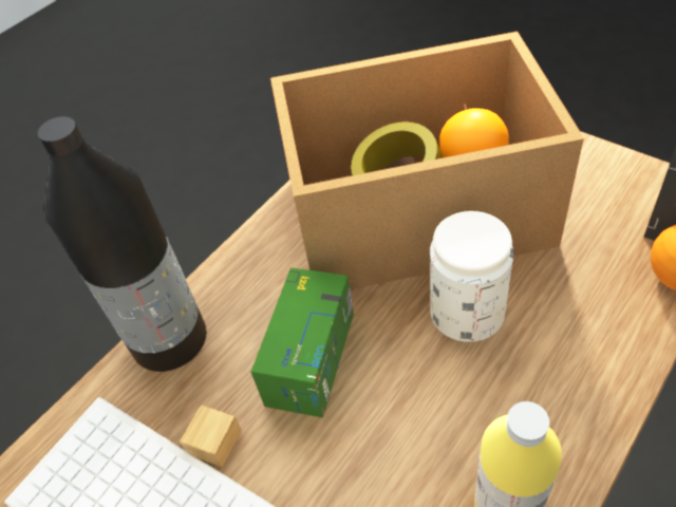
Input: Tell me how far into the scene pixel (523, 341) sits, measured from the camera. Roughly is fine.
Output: roughly 75 centimeters
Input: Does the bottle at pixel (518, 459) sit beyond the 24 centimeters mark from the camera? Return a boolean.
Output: true
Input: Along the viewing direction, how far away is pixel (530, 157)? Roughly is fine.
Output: roughly 70 centimeters
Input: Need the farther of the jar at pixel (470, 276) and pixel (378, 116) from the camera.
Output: pixel (378, 116)
